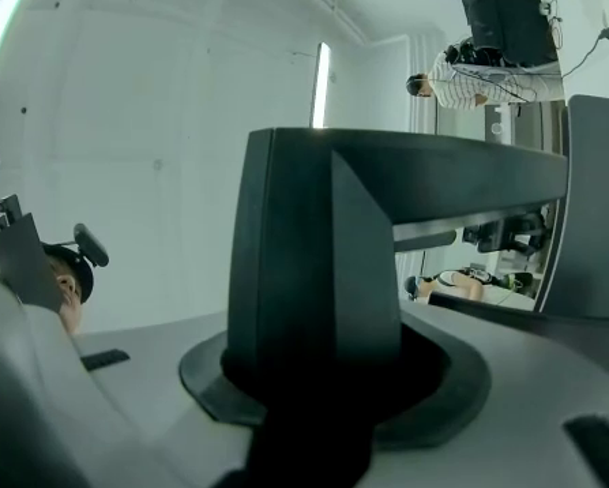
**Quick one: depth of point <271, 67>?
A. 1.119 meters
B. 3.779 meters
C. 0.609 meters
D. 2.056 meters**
D.

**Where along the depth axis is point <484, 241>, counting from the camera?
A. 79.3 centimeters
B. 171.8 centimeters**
B.

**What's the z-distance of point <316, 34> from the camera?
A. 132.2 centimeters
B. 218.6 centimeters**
B.

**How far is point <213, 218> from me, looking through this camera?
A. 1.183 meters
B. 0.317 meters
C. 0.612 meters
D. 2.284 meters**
D.

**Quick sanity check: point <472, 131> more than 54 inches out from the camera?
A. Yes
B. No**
A.

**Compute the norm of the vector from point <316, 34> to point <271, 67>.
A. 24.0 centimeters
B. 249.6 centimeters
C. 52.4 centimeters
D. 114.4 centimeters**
D.

